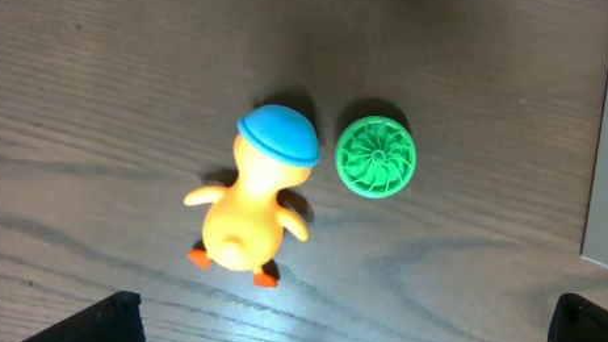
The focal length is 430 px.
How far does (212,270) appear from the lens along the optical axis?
0.30 m

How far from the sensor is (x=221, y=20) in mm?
295

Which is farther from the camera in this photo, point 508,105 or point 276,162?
point 508,105

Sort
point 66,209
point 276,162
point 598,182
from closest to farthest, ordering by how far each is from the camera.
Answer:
point 276,162, point 598,182, point 66,209

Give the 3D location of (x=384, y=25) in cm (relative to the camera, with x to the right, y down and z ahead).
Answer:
(5.6, -10.0, 28.9)

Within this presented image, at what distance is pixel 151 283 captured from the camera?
303mm

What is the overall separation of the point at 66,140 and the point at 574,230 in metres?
0.36

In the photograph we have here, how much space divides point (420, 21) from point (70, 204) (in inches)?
10.67

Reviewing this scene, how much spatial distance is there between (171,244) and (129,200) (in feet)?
0.14

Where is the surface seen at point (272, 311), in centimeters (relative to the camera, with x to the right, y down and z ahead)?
(-2.1, 9.7, 30.0)

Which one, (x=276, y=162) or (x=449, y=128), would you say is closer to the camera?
(x=276, y=162)

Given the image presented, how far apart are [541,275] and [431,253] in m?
0.08

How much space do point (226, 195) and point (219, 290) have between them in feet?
0.25

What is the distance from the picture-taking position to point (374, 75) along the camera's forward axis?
29.0 centimetres

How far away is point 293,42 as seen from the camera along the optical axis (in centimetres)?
29.3

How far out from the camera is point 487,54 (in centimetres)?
28.6

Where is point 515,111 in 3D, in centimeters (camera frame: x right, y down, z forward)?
(14.8, -4.2, 28.6)

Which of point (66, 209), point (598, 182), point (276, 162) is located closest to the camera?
point (276, 162)

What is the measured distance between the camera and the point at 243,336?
30.1cm

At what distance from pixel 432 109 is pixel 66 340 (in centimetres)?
26.0

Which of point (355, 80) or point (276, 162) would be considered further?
point (355, 80)

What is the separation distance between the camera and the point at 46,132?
0.995ft

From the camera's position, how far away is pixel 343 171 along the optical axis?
269 mm
